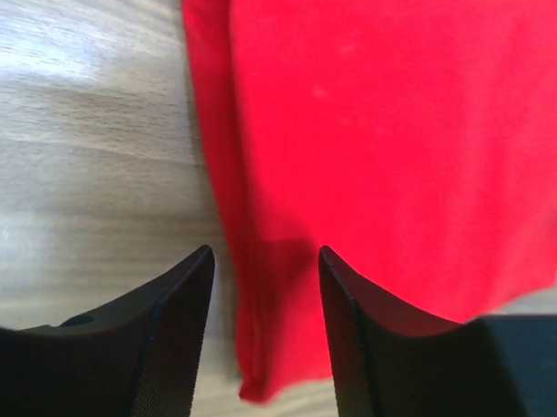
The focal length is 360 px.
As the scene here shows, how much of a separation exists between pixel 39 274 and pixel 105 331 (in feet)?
0.325

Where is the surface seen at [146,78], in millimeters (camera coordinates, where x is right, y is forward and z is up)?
(-51, 137, 50)

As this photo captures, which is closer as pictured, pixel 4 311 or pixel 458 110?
pixel 4 311

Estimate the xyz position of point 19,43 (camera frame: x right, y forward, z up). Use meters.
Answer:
(-0.088, 0.119, 0.056)

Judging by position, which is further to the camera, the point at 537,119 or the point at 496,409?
the point at 537,119

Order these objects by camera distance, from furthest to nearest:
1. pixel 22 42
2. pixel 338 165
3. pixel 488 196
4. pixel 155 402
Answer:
pixel 488 196 > pixel 338 165 > pixel 22 42 > pixel 155 402

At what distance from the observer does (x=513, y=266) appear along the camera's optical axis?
24.2 centimetres

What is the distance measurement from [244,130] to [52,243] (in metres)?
0.088

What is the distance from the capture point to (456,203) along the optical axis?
0.208 m

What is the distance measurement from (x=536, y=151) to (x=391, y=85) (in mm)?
129

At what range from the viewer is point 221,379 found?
0.189 meters

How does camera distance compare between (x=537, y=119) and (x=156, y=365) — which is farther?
(x=537, y=119)

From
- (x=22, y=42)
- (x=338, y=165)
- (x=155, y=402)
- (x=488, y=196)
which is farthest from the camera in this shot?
(x=488, y=196)

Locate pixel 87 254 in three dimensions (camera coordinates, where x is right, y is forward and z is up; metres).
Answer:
(-0.079, 0.146, -0.019)

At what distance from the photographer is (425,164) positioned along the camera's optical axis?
0.192m

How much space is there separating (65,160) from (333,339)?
0.381 feet

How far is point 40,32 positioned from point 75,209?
2.51 inches

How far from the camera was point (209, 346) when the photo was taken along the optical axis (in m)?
0.180

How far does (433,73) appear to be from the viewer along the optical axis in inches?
7.01

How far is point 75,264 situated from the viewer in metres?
0.145

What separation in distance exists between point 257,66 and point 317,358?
14.3 centimetres

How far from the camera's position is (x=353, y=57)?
158 millimetres

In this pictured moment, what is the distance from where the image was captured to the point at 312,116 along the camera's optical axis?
15.6 centimetres
